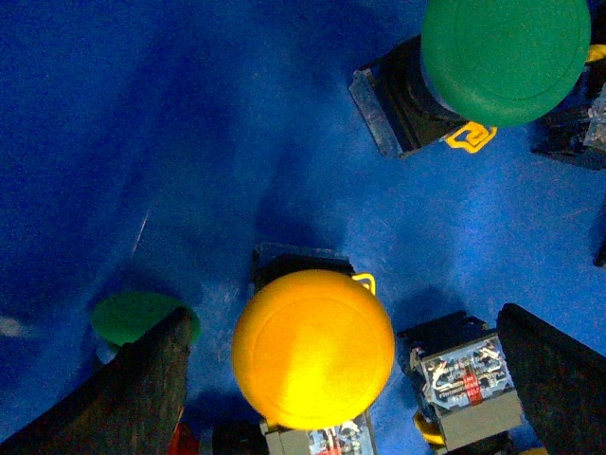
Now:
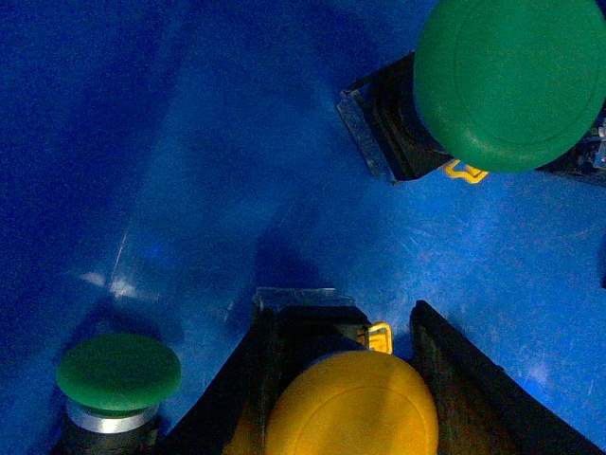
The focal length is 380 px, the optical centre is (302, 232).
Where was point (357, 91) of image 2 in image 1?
[369, 70]
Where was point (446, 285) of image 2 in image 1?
[447, 258]
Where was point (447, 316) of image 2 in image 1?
[448, 287]
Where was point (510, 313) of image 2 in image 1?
[507, 286]
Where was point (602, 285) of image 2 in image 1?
[594, 263]
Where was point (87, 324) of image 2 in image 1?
[115, 282]
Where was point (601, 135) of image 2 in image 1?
[591, 115]
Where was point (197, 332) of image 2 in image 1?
[215, 294]
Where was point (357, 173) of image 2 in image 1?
[366, 151]
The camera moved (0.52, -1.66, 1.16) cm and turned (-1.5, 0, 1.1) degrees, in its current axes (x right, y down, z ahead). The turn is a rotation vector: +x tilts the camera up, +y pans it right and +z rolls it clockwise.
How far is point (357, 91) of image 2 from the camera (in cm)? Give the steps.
In image 1: (369, 70)
Lens distortion: small
Corrected for the turn = (369, 70) rotated by (1.5, 0, -1.1) degrees = (367, 57)
Shift in y = 57 - 91 = -34 px
Pixels from centre = 57 - 232 = -175 px
Depth = (focal length * move down - pixels from centre * move ahead) / shift = (380 * (-1.66) - (-175) * 1.16) / (-34) = (-630.8 - (-203)) / (-34) = -427.8 / (-34) = 12.6 cm
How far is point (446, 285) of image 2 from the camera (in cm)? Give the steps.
In image 1: (447, 258)
Lens distortion: small
Corrected for the turn = (447, 258) rotated by (1.5, 0, -1.1) degrees = (447, 245)
Shift in y = 245 - 285 = -40 px
Pixels from centre = 245 - 232 = 13 px
Depth = (focal length * move down - pixels from centre * move ahead) / shift = (380 * (-1.66) - 13 * 1.16) / (-40) = (-630.8 - 15.08) / (-40) = -645.88 / (-40) = 16.1 cm
